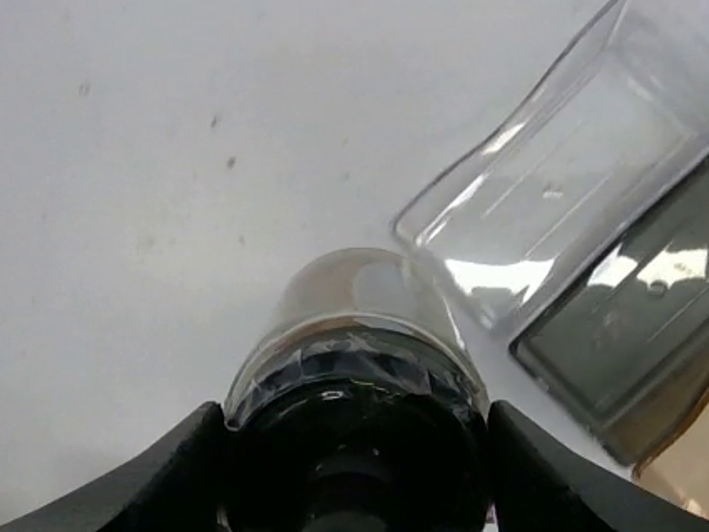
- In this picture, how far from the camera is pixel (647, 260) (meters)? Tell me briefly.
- Approximately 0.356 m.
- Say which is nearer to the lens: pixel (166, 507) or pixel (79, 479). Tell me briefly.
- Pixel (166, 507), by the look of it.
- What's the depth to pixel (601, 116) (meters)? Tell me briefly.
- About 0.361 m.
